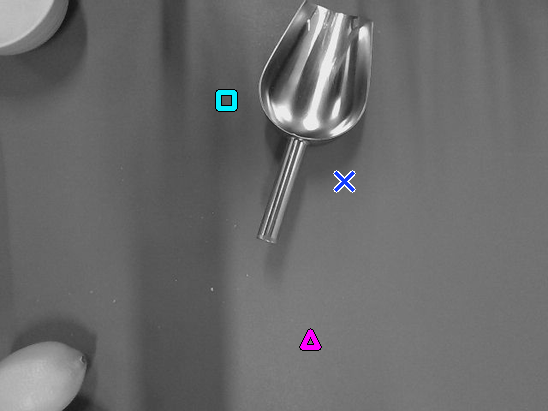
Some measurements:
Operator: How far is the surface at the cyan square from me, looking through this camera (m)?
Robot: 0.40 m.
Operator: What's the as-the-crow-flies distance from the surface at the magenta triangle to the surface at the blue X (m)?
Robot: 0.16 m.
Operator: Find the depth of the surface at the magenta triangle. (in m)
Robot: 0.39 m.
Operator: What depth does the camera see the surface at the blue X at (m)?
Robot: 0.40 m.
